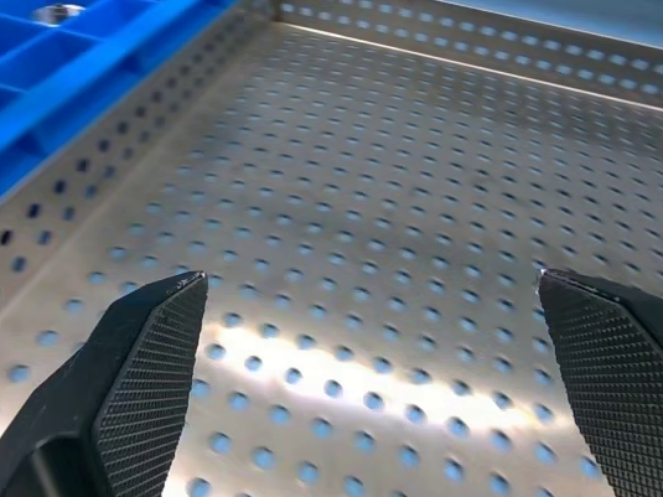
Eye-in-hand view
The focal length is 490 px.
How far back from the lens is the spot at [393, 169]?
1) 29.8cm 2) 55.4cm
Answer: 1
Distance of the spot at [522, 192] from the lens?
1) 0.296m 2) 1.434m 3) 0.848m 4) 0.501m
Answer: 1
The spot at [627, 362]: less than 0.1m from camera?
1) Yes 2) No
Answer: 1
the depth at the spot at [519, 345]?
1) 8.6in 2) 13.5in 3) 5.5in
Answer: 1
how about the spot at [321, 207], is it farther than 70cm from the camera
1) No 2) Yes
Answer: 1
